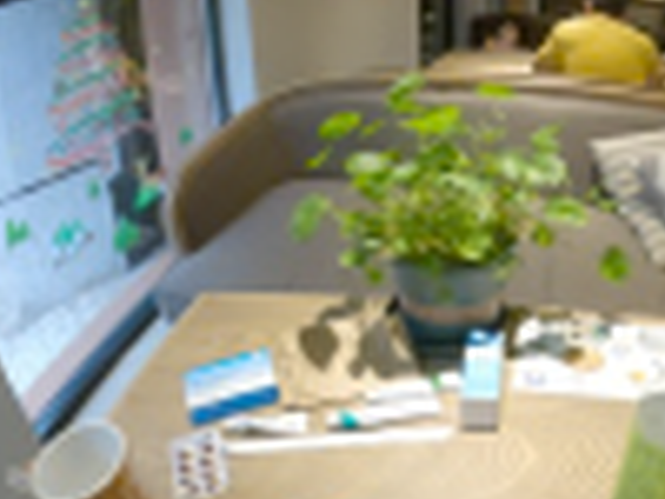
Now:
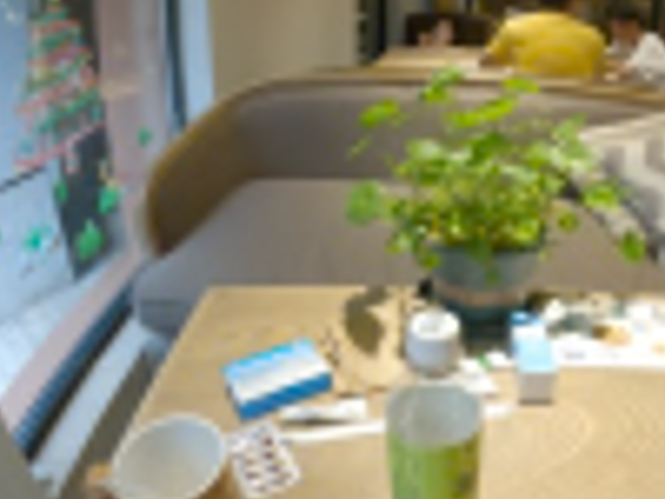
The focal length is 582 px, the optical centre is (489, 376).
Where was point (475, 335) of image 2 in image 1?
[431, 354]
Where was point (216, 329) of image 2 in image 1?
[195, 334]
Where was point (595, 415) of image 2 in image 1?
[539, 447]
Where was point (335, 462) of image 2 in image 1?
[263, 474]
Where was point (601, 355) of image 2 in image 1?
[565, 381]
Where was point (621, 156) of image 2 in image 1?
[656, 165]
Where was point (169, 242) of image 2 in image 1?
[197, 242]
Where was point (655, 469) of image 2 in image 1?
out of view
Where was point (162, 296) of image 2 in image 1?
[184, 294]
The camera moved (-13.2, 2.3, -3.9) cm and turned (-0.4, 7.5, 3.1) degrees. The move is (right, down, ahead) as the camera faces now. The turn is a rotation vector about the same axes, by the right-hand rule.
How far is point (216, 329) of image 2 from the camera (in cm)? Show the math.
In image 1: (195, 334)
Lens distortion: too large to triangulate
Depth: about 68.6 cm
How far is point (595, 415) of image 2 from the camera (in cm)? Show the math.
In image 1: (539, 447)
Lens distortion: small
Without the rotation = (539, 447) rotated by (0.4, -7.5, -3.1) degrees = (466, 442)
Disparity in x = 466 - 595 = -129 px
Pixels from centre = 466 - 489 = -23 px
Depth = (focal length * move right - pixels from centre * move ahead) / disparity = (582 * (-13.2) - (-23) * (-3.9)) / (-129) = (-7682.4 - 89.7) / (-129) = -7772.1 / (-129) = 60.2 cm
